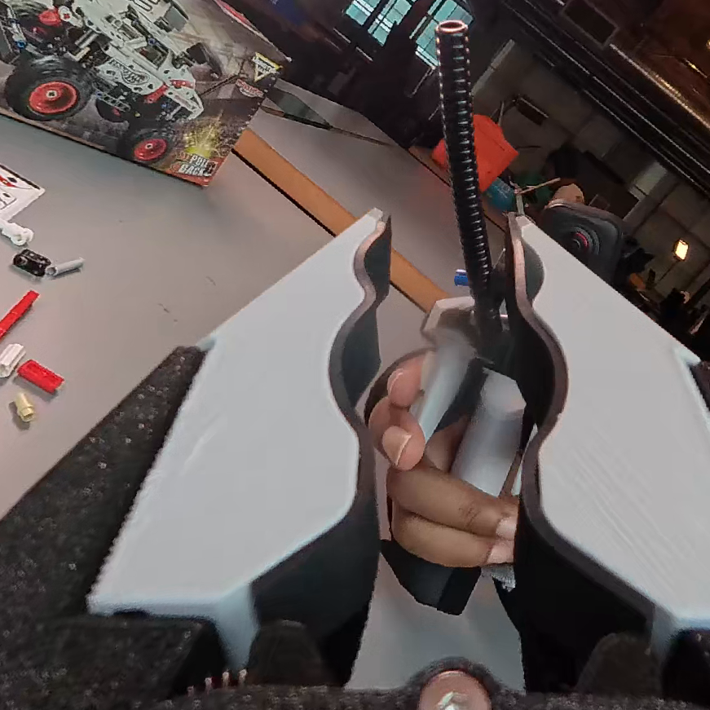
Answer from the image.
the surface at (685, 355) distance from viewpoint: 0.09 meters
farther from camera (the surface at (591, 401) vs the surface at (327, 80)): The surface at (327, 80)
extra depth of the surface at (362, 83) over the surface at (482, 464): 4.31 meters
the surface at (85, 95) vs the surface at (689, 662) depth delta: 0.43 meters
measured distance the surface at (689, 662) to the surface at (591, 401): 0.03 meters
the surface at (327, 80) to the surface at (482, 464) straight line: 4.77 meters
real distance the surface at (685, 355) to the surface at (85, 95): 0.50 meters
